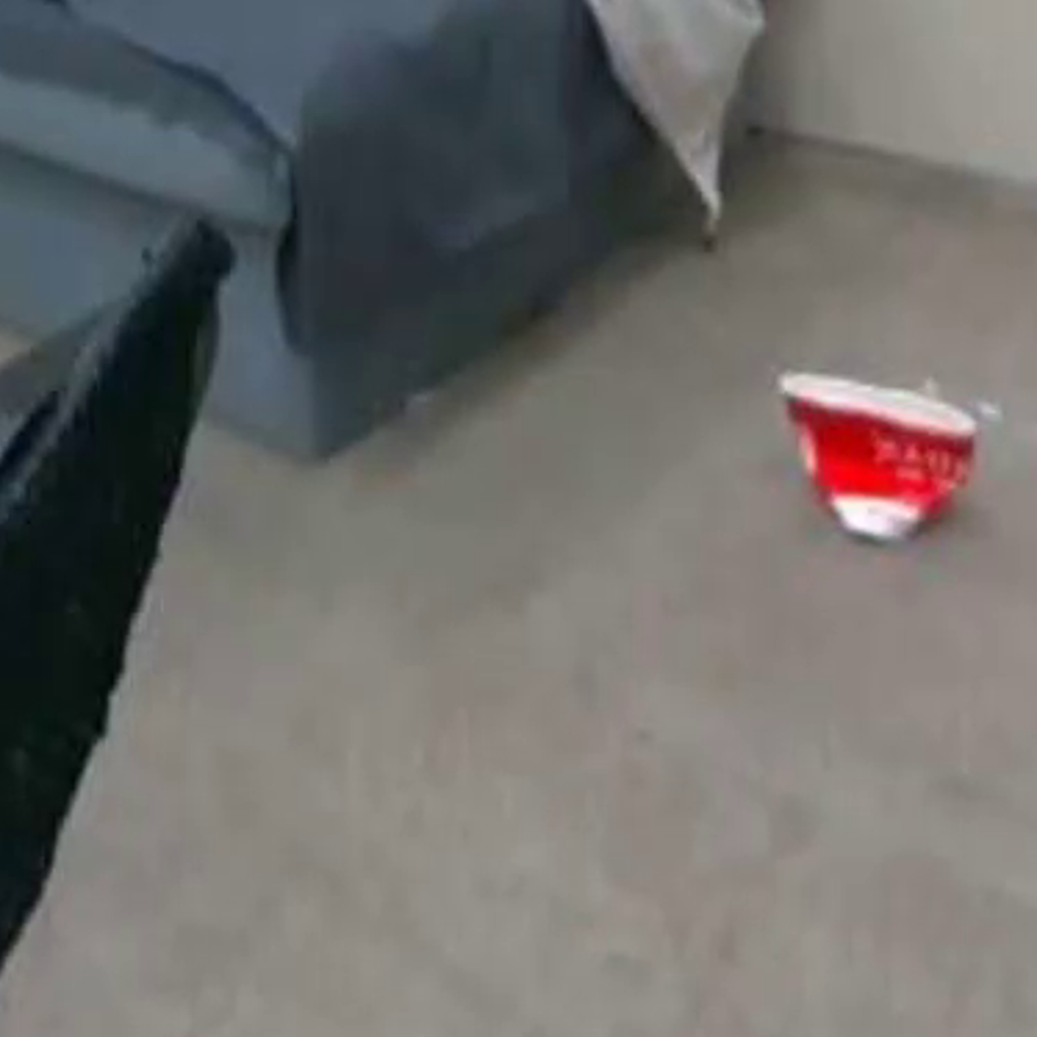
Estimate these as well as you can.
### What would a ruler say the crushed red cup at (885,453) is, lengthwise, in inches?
I make the crushed red cup at (885,453) about 5.0 inches.

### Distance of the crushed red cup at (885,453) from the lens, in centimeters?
I'd say 104.4 centimeters.

